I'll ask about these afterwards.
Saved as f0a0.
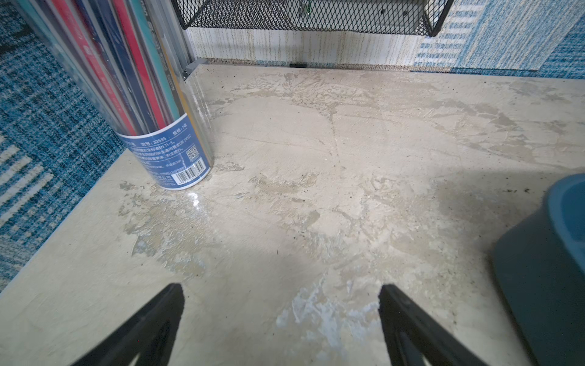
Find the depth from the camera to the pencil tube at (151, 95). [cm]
About 15.5 centimeters
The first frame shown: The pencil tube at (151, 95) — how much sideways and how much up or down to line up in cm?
Left: 10.3 centimeters, up: 7.1 centimeters
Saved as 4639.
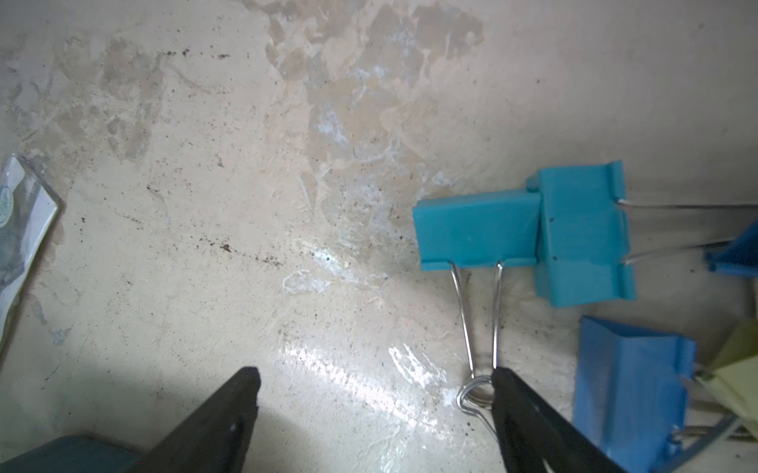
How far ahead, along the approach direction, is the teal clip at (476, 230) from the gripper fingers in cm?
About 4.1 centimeters
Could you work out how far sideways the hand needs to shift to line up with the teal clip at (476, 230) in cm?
Right: 4.3 centimeters
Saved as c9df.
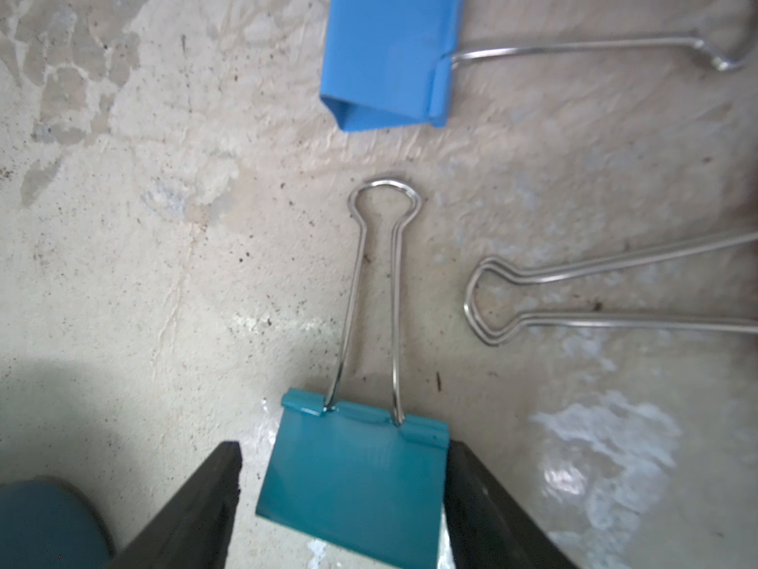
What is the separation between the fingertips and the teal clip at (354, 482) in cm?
About 0.8 centimeters
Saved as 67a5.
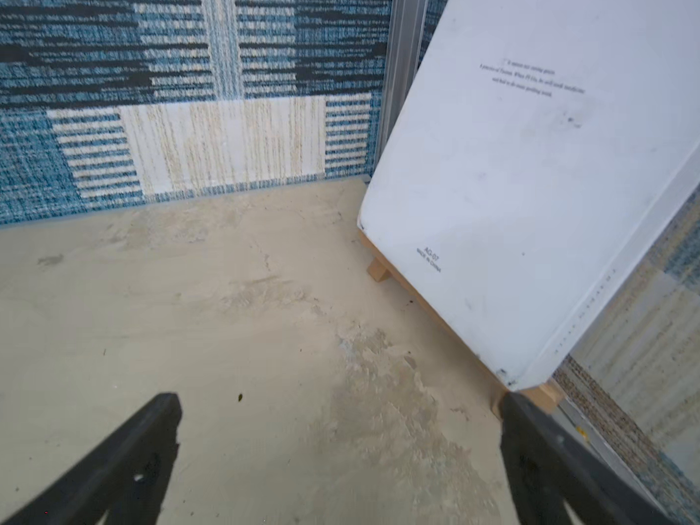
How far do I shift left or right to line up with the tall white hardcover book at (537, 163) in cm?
Right: 10.9 centimeters
